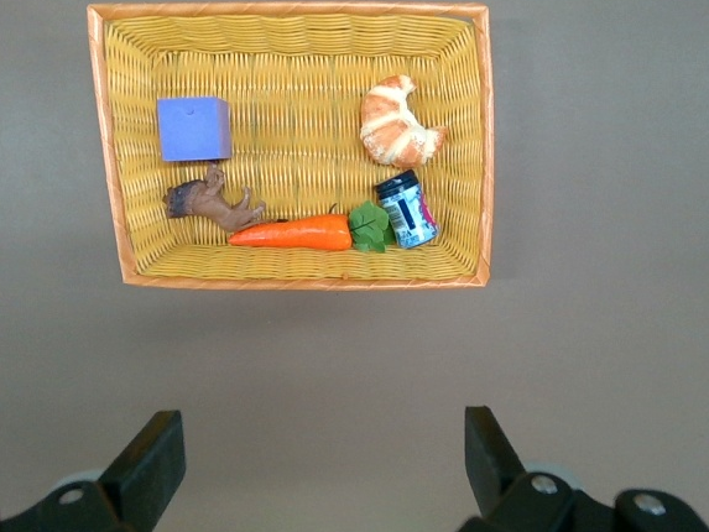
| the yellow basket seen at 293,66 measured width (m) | 0.395 |
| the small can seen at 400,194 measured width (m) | 0.041 |
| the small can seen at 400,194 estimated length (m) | 0.077 |
